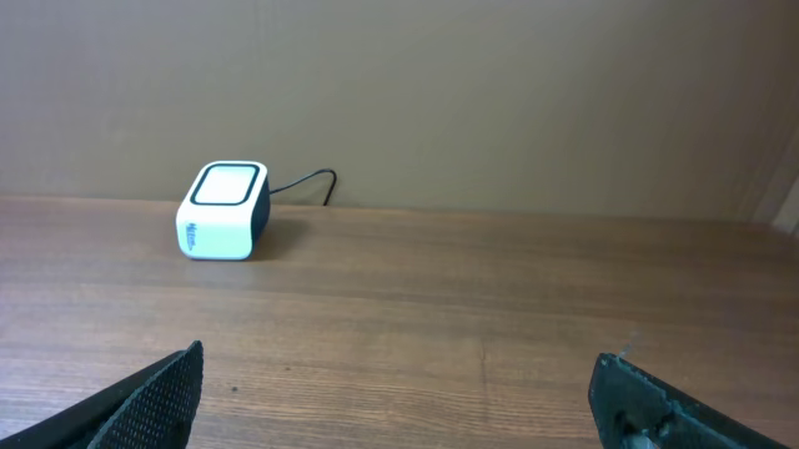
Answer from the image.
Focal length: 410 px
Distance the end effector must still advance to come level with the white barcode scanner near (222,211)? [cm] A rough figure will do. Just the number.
36
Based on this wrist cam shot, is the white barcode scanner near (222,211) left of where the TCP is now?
yep
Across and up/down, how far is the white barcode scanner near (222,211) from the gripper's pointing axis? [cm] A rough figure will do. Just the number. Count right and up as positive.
[-20, -11]
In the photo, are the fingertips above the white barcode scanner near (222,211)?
nope
